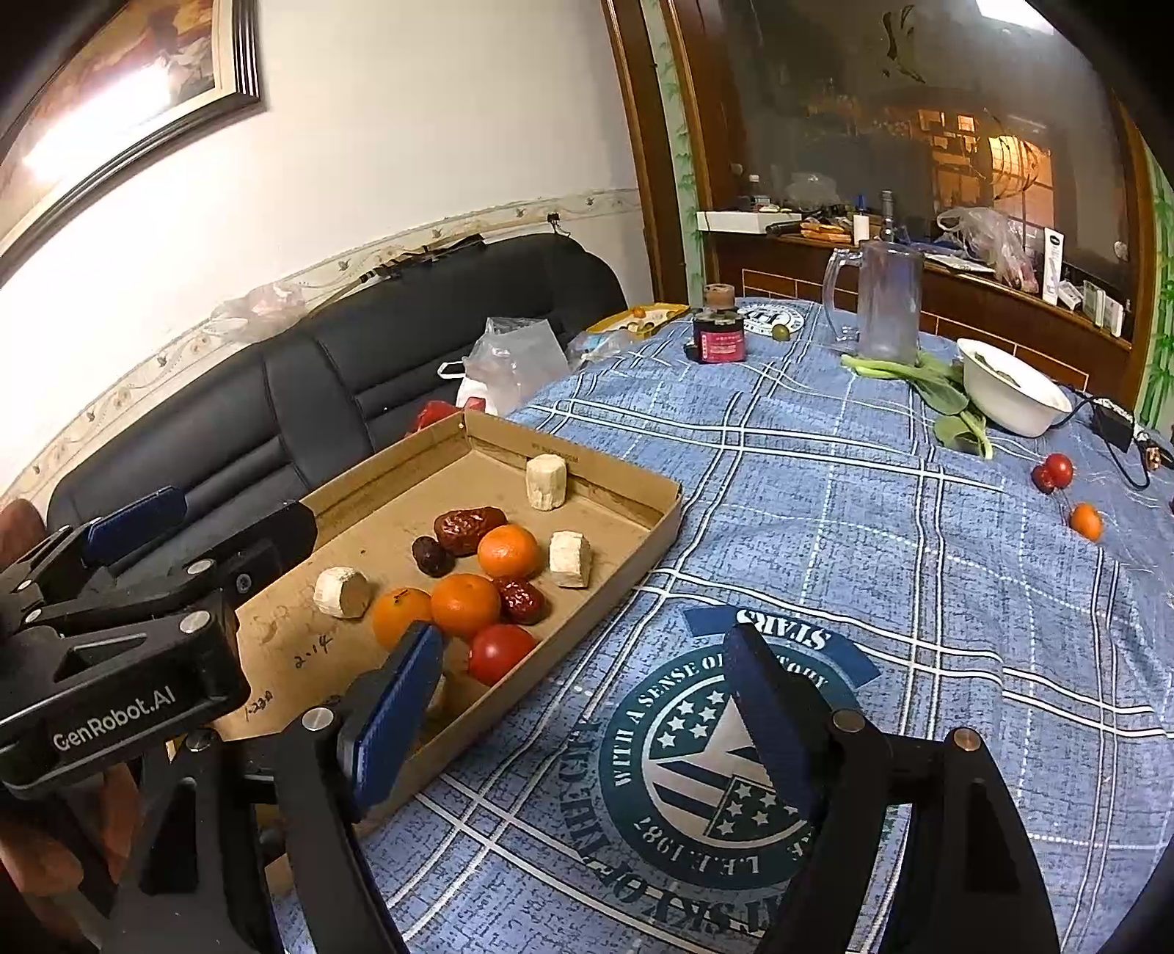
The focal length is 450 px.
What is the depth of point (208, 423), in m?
0.76
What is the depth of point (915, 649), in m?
0.17
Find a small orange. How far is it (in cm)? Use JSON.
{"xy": [467, 601], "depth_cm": 20.3}
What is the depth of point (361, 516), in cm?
31.1
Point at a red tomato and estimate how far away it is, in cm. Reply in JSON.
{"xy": [499, 647], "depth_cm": 18.9}
